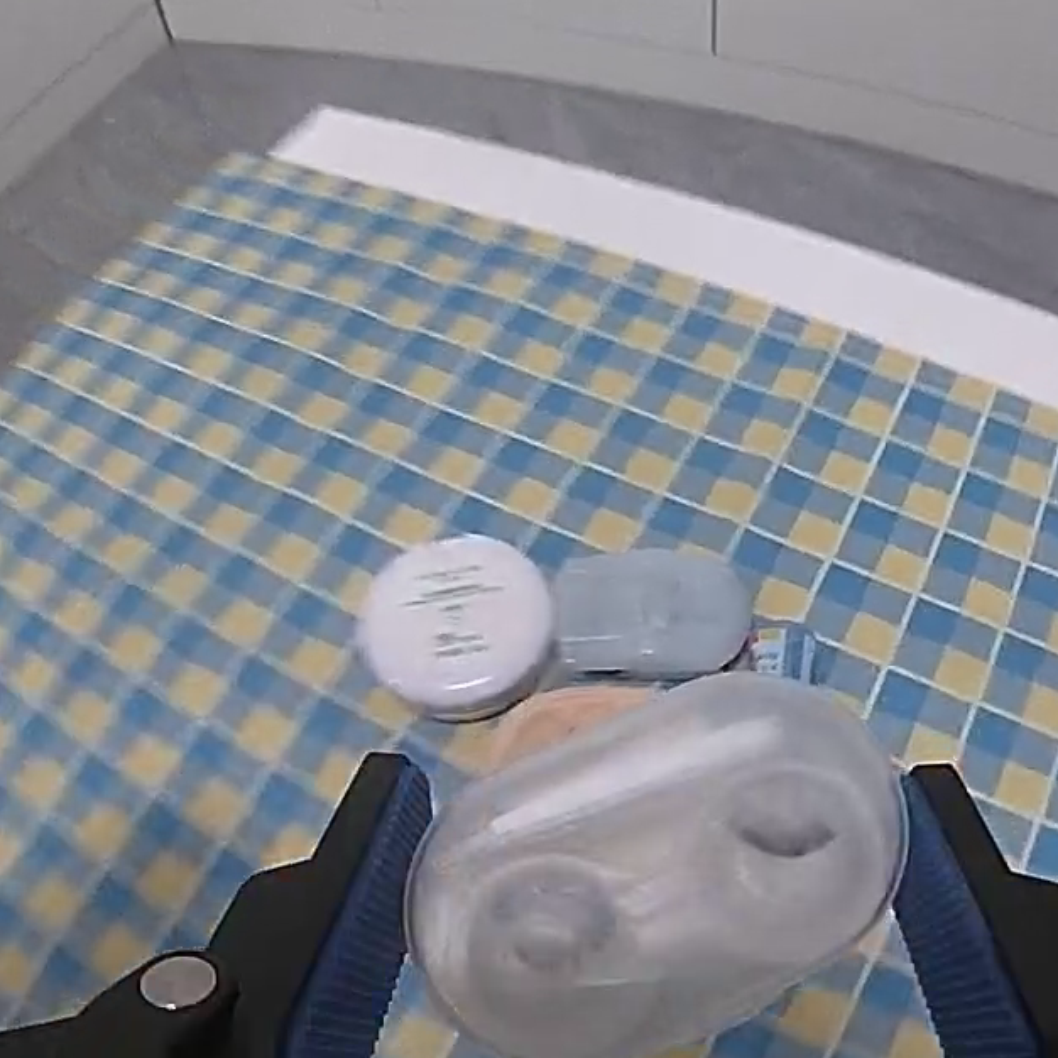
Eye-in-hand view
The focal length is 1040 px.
the white round compact at [458, 619] camera range - 29.4 cm
the white round compact at [458, 619] measured width - 5.7 cm
